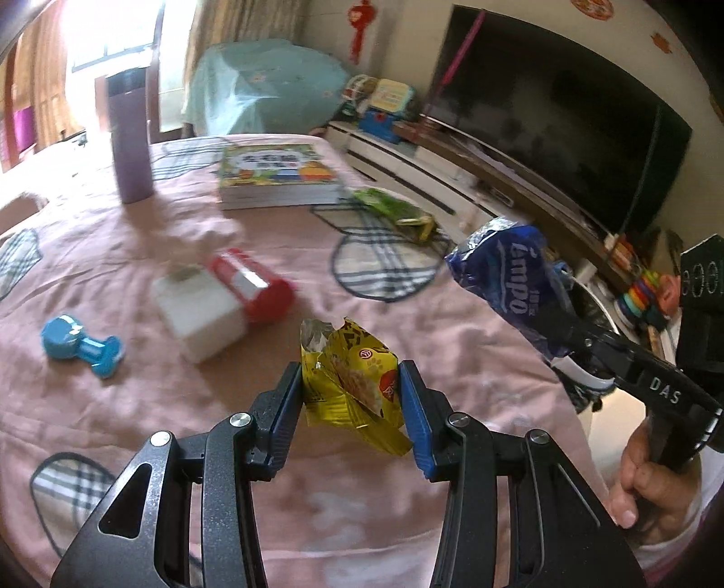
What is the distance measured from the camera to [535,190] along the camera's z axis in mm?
879

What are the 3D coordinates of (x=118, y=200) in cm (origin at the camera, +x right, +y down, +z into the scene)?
(-33.8, -14.2, 28.8)

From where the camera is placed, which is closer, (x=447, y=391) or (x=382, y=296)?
(x=447, y=391)

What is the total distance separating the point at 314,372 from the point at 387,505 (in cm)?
11.4

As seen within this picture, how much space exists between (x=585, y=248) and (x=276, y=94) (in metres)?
1.64

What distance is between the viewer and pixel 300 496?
0.13 metres

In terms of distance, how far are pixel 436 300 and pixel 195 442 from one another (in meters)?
0.25

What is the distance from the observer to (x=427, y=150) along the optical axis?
1110mm

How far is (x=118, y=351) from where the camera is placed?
0.16 metres

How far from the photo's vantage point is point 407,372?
102 millimetres

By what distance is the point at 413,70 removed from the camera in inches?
47.79

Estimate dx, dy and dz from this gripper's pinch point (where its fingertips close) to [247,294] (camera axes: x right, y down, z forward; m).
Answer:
(-0.066, -0.036, 0.046)

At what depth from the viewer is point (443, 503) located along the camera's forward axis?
140mm

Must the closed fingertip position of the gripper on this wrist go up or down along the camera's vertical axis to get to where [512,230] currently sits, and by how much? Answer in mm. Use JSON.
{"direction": "up", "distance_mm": 70}

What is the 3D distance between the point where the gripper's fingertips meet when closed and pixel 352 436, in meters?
0.07

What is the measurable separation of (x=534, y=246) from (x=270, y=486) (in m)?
0.20

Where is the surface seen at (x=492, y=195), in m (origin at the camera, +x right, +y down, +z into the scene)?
(0.638, -0.452, 1.064)

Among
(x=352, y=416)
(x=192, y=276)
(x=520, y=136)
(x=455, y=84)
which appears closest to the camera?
(x=352, y=416)

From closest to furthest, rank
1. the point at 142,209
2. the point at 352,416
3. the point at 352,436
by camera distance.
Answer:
the point at 352,416, the point at 352,436, the point at 142,209

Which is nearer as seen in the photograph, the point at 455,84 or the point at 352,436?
the point at 352,436

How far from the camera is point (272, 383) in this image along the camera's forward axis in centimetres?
18.3

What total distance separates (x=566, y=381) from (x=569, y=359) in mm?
28

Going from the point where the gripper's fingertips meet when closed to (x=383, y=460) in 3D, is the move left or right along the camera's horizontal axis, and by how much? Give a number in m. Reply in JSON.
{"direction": "right", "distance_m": 0.023}

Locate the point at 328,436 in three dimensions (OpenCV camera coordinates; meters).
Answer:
(-0.013, 0.090, 0.165)

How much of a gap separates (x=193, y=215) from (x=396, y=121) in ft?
4.07

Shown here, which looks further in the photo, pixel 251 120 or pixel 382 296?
pixel 251 120

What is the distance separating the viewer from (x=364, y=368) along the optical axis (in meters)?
0.11
